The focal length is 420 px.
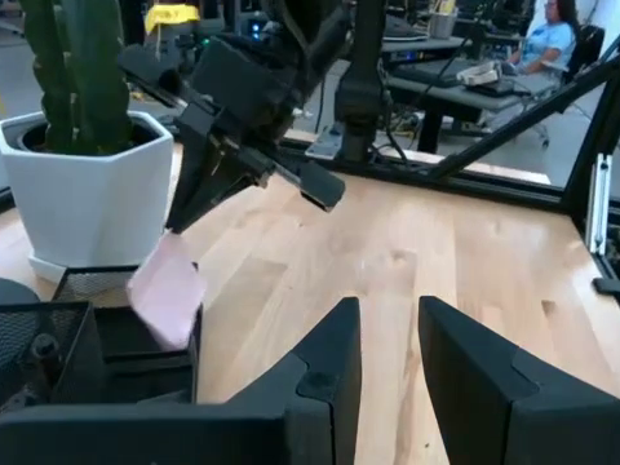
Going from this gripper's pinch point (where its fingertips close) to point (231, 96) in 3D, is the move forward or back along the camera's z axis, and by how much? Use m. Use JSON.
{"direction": "forward", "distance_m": 0.144}

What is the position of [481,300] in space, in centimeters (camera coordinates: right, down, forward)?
(18.4, 7.3, 43.4)

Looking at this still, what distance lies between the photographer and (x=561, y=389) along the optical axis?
0.184 ft

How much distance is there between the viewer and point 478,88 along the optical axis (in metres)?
1.04

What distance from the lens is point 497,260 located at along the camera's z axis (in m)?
0.51

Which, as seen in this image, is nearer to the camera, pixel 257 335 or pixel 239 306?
pixel 257 335

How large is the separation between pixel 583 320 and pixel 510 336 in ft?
0.32

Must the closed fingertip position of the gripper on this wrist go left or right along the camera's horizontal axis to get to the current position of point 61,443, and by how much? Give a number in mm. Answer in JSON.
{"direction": "left", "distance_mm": 41}

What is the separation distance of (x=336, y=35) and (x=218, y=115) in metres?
0.10

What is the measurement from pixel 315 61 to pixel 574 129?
4705 millimetres

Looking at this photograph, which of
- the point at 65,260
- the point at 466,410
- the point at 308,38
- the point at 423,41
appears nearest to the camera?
the point at 466,410

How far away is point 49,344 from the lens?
186mm

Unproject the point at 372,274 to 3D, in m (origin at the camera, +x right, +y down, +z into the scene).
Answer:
(0.070, 0.047, 0.462)

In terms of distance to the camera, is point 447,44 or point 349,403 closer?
point 349,403

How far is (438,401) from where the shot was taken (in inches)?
3.41

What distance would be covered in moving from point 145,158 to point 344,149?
0.39 m

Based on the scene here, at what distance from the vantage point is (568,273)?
0.49 metres

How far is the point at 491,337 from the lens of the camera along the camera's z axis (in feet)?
0.25

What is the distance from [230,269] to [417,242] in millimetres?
236

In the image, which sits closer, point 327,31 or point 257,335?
point 327,31

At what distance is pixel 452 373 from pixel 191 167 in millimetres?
262

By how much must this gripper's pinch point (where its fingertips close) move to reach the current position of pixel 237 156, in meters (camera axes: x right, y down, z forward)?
(-0.071, -0.073, 0.193)

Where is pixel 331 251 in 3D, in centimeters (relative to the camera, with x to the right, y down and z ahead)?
(2.6, 2.2, 49.9)

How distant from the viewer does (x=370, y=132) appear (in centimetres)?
68.4

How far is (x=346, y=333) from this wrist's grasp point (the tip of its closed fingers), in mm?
30

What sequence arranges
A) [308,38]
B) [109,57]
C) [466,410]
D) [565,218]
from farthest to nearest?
1. [565,218]
2. [109,57]
3. [308,38]
4. [466,410]

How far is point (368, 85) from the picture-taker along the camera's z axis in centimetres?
61.8
